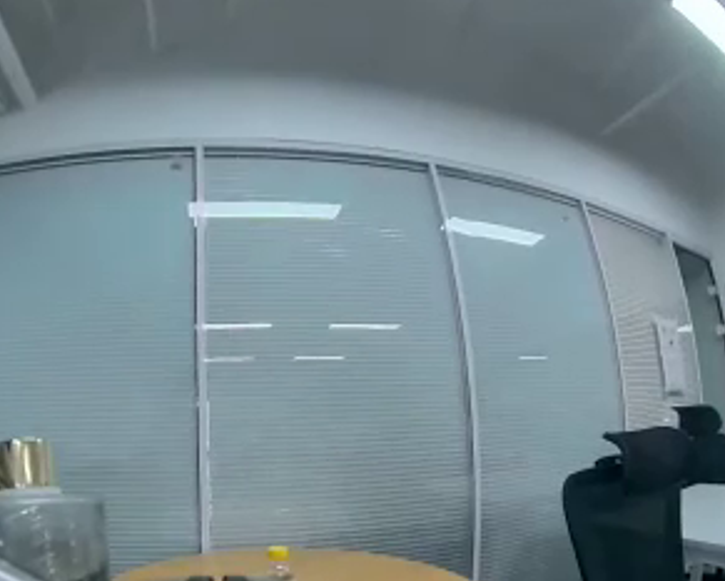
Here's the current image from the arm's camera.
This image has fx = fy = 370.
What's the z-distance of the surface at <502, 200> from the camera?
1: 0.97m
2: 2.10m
2
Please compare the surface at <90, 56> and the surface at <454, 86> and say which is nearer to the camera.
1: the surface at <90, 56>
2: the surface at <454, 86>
1
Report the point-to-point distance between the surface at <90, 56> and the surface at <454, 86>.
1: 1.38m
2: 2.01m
2
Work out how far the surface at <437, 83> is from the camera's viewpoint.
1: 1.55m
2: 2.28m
2
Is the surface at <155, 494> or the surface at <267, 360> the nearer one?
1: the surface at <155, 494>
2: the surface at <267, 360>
1
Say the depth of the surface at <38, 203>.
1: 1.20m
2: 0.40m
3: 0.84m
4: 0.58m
1
